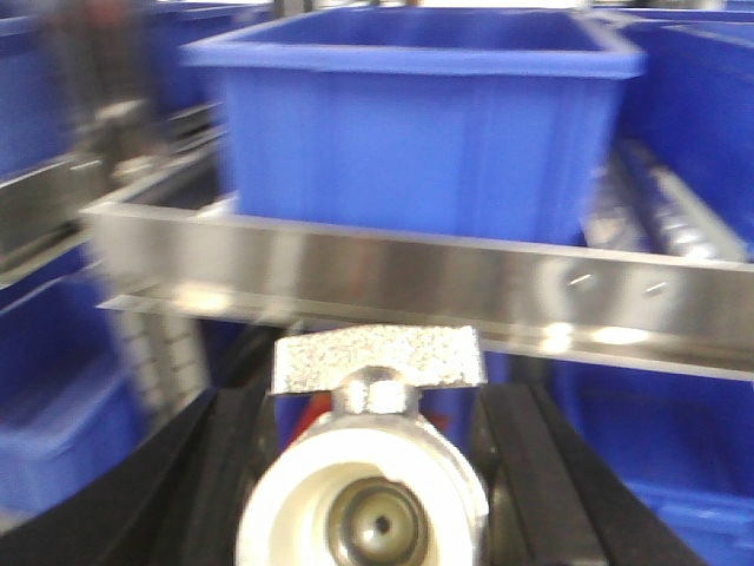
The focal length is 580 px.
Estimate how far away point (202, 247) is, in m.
0.537
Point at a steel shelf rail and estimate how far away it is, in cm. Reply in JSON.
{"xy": [412, 277], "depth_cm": 49.1}
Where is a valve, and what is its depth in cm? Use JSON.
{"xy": [366, 497], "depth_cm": 10.2}
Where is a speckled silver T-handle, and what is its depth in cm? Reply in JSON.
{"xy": [377, 357], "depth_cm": 11.3}
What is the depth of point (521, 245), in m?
0.456
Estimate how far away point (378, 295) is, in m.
0.508
